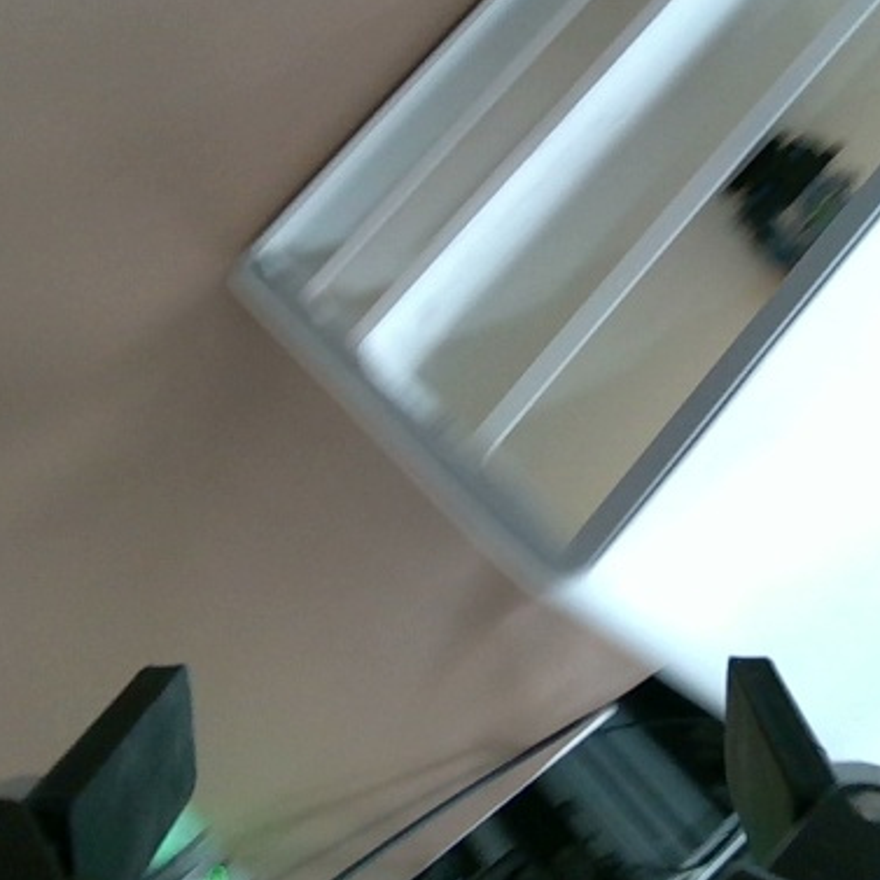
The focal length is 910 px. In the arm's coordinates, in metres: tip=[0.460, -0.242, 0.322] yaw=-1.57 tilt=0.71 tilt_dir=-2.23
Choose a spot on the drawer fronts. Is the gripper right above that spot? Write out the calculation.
Drawer fronts: at (678, 213)
Going straight down, the gripper lands at: (79, 193)
Gap right in the picture ≈ 0.157 m
Gap up in the picture ≈ 0.019 m (measured in the arm's xy plane; from this camera angle, the point appears below the landing spot)
Picture right, in the arm's axes = (cos(yaw), sin(yaw)) = (cos(-1.57), sin(-1.57)) = (0.001, -1.000)
Picture up, in the arm's axes = (-sin(yaw), cos(yaw)) = (1.000, 0.001)
Move = gap right × picture right + gap up × picture up = 0.157 × (0.001, -1.000) + 0.019 × (1.000, 0.001) = (0.019, -0.157) m
Goal = tip + move = (0.460, -0.242) + (0.019, -0.157) = (0.479, -0.399) m
Distance to move = √(0.019² + (-0.157)²) = 0.158 m
Lined up (within 0.02 m)? 0.158 ≥ 0.02, so no
